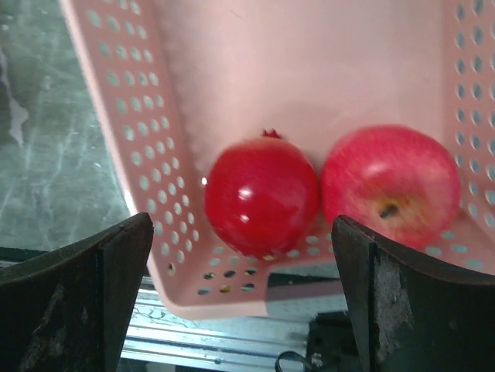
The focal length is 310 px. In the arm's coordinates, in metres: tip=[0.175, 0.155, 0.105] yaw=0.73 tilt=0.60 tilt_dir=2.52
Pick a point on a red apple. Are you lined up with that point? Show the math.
Red apple: pixel (389, 177)
Where the gripper would land, going straight down: (254, 199)
Offset right in the picture ≈ 0.074 m
Offset up in the picture ≈ 0.015 m
Picture right, in the arm's axes = (cos(yaw), sin(yaw)) = (cos(0.73), sin(0.73)) = (0.745, 0.667)
Picture up, in the arm's axes = (-sin(yaw), cos(yaw)) = (-0.667, 0.745)
Move = offset right × picture right + offset up × picture up = 0.074 × (0.745, 0.667) + 0.015 × (-0.667, 0.745) = (0.045, 0.061) m
Target = tip + move = (0.175, 0.155) + (0.045, 0.061) = (0.220, 0.216) m
Length of the move = √(0.045² + 0.061²) = 0.076 m
Lined up (within 0.02 m)? 0.076 ≥ 0.02, so no
